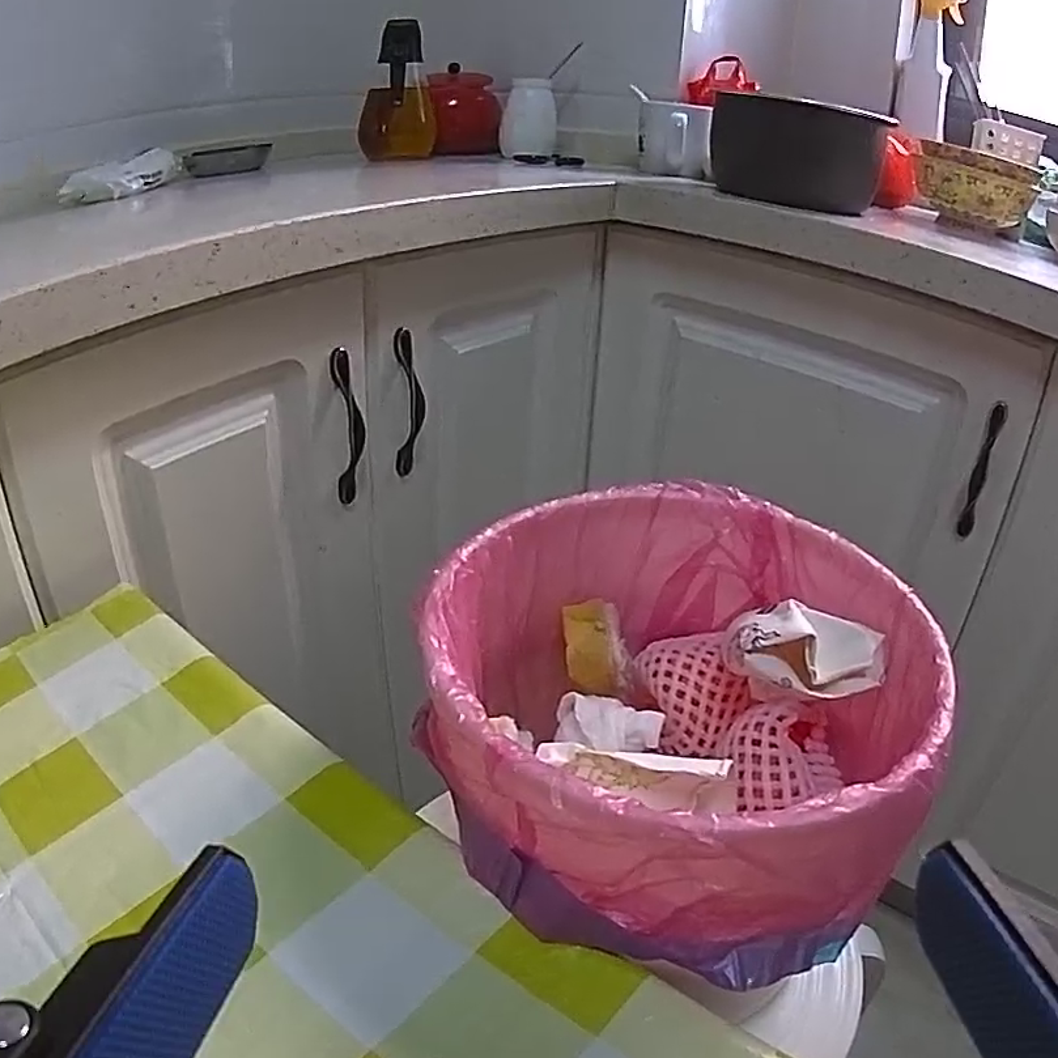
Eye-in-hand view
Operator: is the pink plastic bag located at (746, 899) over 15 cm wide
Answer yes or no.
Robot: Yes
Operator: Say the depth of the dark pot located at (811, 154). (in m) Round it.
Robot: Approx. 0.61 m
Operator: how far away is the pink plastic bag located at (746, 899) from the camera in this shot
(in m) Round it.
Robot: Approx. 0.29 m
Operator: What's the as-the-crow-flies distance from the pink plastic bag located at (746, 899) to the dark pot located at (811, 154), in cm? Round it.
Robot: Approx. 63 cm
